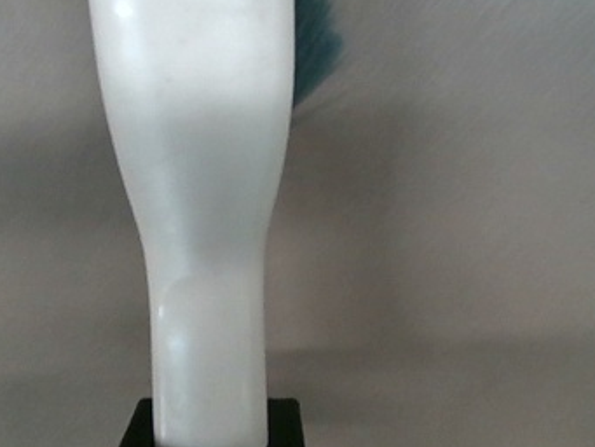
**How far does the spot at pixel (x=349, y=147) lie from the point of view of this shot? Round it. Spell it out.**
Sixteen centimetres.

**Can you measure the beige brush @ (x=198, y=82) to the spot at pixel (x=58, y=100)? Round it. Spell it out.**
Five centimetres.

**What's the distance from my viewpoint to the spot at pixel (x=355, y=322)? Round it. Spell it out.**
Seventeen centimetres.

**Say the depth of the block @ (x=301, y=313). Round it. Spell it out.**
Not in this picture.

